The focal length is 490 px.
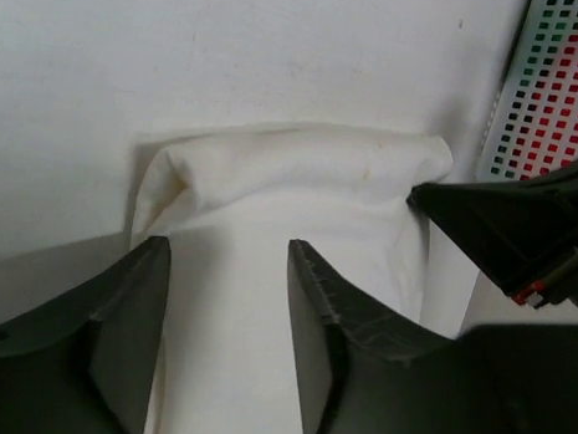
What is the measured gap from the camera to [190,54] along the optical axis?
5.66 inches

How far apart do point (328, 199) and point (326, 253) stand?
0.032 metres

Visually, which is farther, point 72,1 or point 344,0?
point 344,0

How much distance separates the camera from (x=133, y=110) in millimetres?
133

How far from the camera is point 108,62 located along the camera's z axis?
0.121 m

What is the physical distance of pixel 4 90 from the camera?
10.2 centimetres

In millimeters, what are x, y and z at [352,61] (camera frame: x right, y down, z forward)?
(29, -72, 227)

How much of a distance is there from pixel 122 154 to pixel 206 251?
57 mm

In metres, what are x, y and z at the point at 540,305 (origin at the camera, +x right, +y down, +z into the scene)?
(0.160, 0.056, 0.329)

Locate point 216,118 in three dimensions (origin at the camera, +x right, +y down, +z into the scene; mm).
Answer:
(-25, -33, 163)

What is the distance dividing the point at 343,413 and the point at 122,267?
0.204 feet

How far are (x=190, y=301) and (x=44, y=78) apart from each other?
10.0cm

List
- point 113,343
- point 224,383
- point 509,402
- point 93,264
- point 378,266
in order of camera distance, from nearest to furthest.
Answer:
point 509,402, point 113,343, point 93,264, point 224,383, point 378,266

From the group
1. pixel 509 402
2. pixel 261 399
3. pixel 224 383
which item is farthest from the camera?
pixel 261 399

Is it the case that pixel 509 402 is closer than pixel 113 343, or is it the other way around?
pixel 509 402

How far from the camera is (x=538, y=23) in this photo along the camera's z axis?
43.8cm

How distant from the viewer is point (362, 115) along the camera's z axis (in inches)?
9.97

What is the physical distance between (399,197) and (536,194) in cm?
8.3

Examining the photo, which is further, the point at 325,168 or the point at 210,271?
the point at 325,168

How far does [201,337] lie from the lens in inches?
7.68

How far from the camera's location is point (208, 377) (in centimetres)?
20.7

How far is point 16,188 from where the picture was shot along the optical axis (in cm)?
11.2

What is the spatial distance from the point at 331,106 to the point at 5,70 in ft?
0.491
